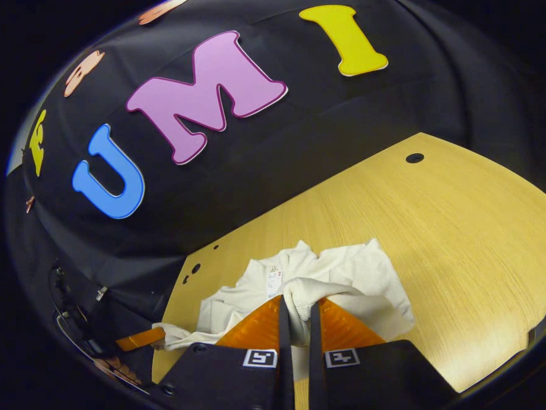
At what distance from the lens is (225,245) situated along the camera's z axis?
0.691 meters

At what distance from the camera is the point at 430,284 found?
7.48 inches

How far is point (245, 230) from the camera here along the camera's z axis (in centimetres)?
69.1

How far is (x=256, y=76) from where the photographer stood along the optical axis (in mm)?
387

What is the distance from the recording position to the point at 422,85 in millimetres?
382

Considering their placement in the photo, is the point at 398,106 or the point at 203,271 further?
the point at 203,271

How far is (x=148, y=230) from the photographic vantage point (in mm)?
667

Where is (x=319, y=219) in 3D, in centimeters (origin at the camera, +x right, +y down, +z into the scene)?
(11.9, 4.2, 49.2)

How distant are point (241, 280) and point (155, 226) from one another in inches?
17.53

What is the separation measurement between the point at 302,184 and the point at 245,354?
595 mm

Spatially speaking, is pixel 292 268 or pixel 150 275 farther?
pixel 150 275

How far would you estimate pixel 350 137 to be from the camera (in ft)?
1.733

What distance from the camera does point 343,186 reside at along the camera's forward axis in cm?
54.6

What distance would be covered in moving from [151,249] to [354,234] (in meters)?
0.804

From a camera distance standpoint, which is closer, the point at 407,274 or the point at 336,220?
the point at 407,274

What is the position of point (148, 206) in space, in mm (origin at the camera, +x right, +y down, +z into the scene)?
(-440, 2, 596)

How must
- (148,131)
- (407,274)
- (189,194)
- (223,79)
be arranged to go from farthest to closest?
1. (189,194)
2. (148,131)
3. (223,79)
4. (407,274)

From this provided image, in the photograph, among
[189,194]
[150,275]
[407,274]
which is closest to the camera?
[407,274]

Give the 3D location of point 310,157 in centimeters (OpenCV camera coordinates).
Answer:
(10.9, -16.0, 56.4)

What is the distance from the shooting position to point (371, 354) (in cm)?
5.2

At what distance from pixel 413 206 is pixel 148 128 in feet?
2.265

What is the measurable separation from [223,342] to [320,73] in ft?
1.893

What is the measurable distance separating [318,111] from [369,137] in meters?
0.197
